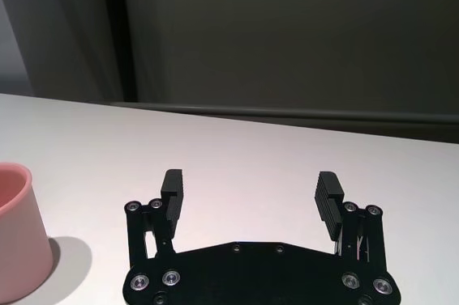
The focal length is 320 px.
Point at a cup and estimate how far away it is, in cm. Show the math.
Location: (10, 253)
Opposite edges: (10, 163), (10, 301)
Apparent size = 301 - 163 = 138 px
Actual size ≈ 9.8 cm
Distance = focal length · actual size / apparent size = 320 · 9.8 / 138 = 22.7 cm
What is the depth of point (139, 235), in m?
0.130
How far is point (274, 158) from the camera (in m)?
0.384
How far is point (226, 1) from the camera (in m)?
0.817
